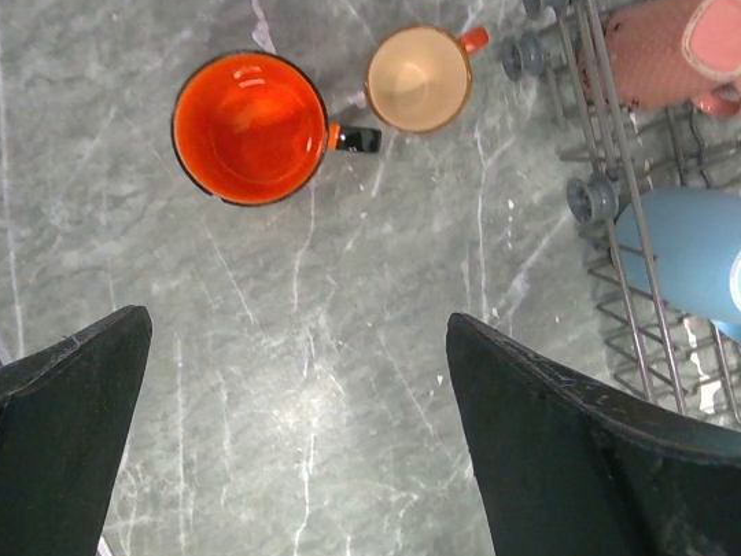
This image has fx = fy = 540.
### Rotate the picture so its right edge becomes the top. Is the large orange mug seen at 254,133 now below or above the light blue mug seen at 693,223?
below

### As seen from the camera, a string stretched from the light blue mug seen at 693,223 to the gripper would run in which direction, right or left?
left

